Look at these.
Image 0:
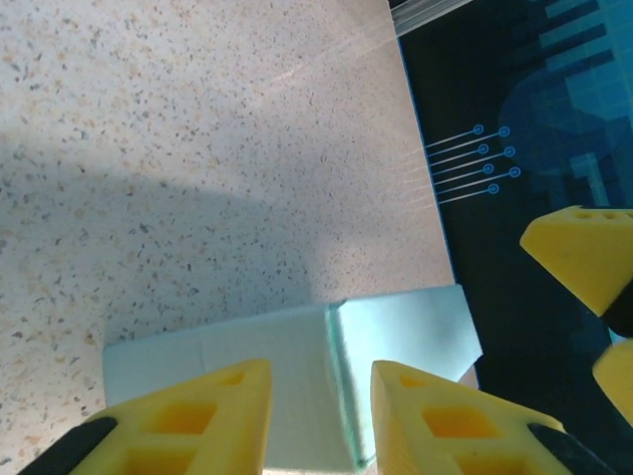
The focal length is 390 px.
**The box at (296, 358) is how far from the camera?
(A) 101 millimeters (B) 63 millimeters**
A

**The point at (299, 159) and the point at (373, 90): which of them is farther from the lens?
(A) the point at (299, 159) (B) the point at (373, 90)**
B

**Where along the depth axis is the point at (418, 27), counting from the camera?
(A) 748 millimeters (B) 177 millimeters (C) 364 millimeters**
A

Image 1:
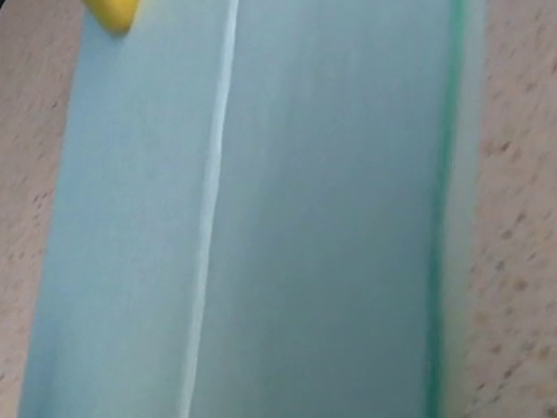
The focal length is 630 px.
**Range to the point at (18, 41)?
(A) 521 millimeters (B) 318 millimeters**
A

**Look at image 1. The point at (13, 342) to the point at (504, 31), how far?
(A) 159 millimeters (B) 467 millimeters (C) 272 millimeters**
C

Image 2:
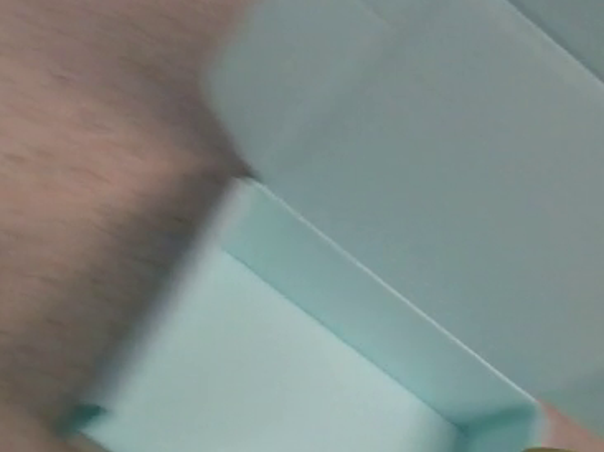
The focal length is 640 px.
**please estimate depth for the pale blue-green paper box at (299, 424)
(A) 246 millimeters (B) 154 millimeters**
A

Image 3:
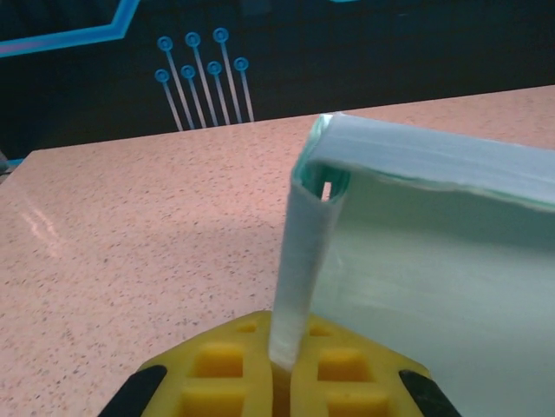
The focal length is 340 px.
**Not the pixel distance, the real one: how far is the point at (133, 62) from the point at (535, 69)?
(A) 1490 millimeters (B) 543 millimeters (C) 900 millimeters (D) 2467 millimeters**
B

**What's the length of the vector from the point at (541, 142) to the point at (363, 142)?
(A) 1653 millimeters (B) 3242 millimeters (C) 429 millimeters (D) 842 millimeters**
C

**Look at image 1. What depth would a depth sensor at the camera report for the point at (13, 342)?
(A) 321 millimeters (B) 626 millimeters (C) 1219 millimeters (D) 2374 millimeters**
A

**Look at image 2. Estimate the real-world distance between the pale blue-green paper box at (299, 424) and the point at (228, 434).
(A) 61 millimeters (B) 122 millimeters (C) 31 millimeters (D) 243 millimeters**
C

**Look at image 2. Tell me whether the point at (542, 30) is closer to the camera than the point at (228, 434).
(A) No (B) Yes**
B

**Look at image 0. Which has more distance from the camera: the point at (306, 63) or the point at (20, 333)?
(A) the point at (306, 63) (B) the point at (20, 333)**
A

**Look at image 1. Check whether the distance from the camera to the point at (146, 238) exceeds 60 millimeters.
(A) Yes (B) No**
A

